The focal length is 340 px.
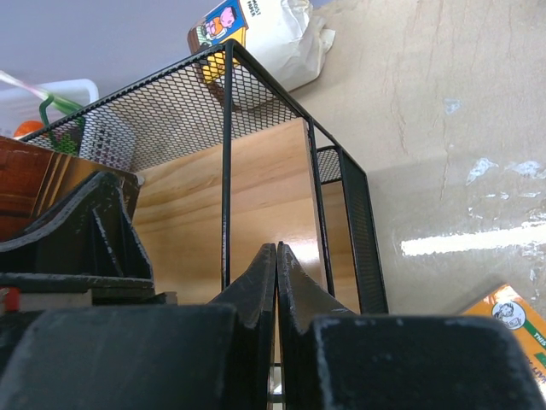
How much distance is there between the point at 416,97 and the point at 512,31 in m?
0.101

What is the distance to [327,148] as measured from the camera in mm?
283

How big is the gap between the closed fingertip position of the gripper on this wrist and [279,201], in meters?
0.070

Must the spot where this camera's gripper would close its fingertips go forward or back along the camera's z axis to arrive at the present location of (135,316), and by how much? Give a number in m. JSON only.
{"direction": "back", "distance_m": 0.116}

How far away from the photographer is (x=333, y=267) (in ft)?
1.142

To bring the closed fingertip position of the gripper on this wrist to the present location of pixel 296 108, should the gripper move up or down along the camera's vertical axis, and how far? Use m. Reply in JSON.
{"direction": "up", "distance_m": 0.081}

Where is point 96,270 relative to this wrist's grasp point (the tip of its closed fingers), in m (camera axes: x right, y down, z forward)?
(-0.093, 0.013, 0.023)

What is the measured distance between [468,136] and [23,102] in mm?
676

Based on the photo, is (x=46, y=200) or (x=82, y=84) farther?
(x=82, y=84)

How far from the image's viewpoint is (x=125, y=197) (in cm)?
26.6

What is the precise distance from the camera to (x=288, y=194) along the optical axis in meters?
0.213

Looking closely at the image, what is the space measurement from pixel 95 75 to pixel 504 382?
2.116 feet

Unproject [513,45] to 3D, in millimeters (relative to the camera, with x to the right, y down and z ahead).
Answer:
(224, -157, 318)

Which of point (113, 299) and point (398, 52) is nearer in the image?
point (113, 299)

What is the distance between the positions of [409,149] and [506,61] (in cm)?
11.8

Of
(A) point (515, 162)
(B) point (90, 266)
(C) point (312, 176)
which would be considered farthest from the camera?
(A) point (515, 162)

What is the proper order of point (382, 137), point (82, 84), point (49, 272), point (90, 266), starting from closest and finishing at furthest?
point (49, 272), point (90, 266), point (382, 137), point (82, 84)

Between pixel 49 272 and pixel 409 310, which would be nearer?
pixel 49 272

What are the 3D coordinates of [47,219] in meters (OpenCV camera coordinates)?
(-0.112, 0.004, 0.160)

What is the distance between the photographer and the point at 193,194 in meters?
0.251

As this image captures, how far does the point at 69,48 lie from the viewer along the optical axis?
1.560 ft

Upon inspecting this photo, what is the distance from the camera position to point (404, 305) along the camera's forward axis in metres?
0.327

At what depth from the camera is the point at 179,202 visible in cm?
25.6

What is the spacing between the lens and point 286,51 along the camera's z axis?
338mm

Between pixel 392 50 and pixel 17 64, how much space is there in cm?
54.1

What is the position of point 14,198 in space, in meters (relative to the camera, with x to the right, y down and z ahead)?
(-0.159, -0.007, 0.198)

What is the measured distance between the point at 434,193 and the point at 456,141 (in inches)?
2.18
